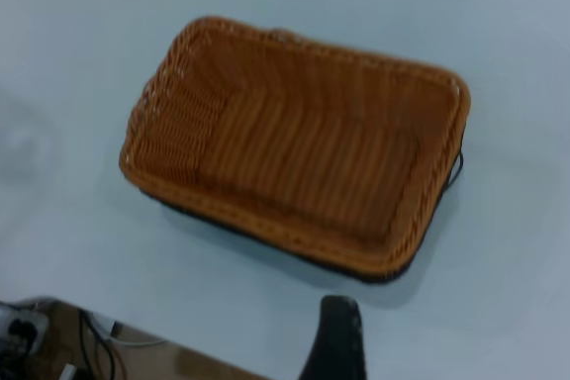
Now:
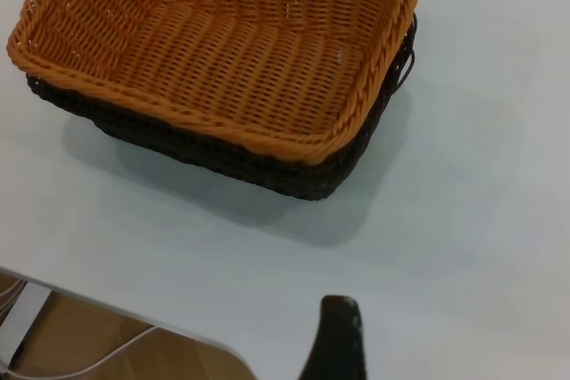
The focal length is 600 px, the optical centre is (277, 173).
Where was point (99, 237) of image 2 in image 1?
[197, 303]
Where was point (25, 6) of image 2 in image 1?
[129, 125]
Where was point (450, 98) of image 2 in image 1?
[498, 173]
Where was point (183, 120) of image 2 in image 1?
[268, 236]
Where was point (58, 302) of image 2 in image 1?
hidden
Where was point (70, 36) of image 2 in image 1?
[166, 138]
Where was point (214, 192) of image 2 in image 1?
[289, 263]
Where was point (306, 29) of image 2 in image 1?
[366, 119]
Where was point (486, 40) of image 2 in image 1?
[534, 111]
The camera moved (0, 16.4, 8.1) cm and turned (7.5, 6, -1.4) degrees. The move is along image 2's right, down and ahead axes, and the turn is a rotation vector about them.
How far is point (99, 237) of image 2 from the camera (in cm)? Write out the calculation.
Match in image 1: (197, 303)
Lens distortion: small
Without the rotation = (197, 303) rotated by (-7.5, -6, 1.4) degrees = (123, 389)
Shift in y = 389 − 237 = 152 px
Pixels from centre = 389 − 173 = 216 px
Depth = (focal length × move down − pixels from centre × move ahead) ÷ shift = (600 × 16.4 − 216 × 8.1) ÷ 152 = (9840 − 1749.6) ÷ 152 = 8090.4 ÷ 152 = 53.2 cm
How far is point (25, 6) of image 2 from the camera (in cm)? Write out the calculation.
Match in image 1: (129, 125)
Lens distortion: small
Without the rotation = (129, 125) rotated by (-7.5, -6, 1.4) degrees = (61, 199)
Shift in y = 199 − 6 = 193 px
Pixels from centre = 199 − 173 = 26 px
Depth = (focal length × move down − pixels from centre × move ahead) ÷ shift = (600 × 16.4 − 26 × 8.1) ÷ 193 = (9840 − 210.6) ÷ 193 = 9629.4 ÷ 193 = 49.9 cm
